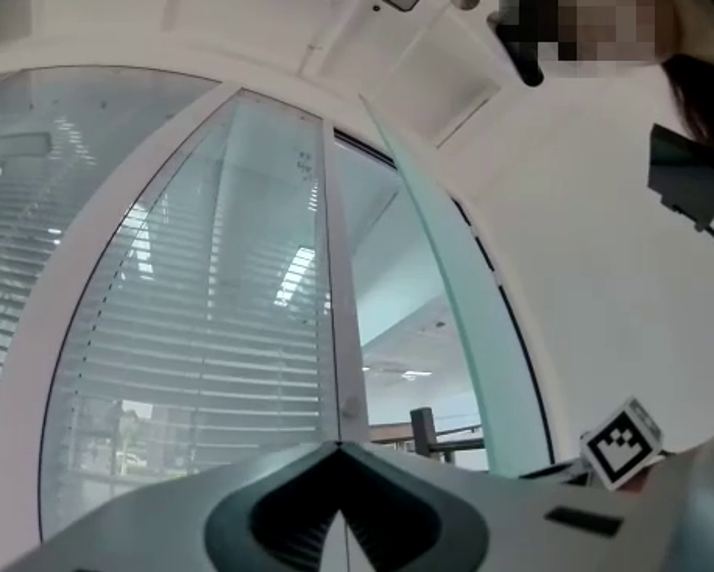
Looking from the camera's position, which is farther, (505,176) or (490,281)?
(505,176)

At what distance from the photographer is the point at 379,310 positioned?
2.617m

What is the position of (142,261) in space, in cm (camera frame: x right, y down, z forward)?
(-32.6, -5.2, 28.6)

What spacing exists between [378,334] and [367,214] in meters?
1.578

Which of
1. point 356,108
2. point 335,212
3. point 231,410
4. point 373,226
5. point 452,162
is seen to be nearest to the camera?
point 231,410

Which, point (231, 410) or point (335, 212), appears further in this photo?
point (335, 212)

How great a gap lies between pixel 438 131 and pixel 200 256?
2.872 m

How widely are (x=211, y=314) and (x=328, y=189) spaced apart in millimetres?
464

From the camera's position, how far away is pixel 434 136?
242.9 centimetres

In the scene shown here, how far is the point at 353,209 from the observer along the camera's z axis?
3014mm

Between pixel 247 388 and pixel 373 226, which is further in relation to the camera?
pixel 373 226

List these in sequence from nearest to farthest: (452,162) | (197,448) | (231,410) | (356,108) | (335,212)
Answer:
(197,448) < (231,410) < (335,212) < (356,108) < (452,162)

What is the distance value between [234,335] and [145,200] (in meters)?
0.315

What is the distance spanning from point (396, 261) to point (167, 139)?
93.00 inches

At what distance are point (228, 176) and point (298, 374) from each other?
464mm

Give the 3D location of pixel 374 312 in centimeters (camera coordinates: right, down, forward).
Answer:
(20.7, 30.1, 267.8)

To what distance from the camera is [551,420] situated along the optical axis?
71.0cm

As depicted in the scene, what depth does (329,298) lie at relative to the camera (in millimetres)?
434

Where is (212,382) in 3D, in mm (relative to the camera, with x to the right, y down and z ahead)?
(-192, 123, 261)

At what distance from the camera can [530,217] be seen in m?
1.305

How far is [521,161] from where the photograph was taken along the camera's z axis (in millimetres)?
1454

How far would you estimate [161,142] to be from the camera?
0.422 m

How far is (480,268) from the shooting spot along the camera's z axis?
3.536 ft
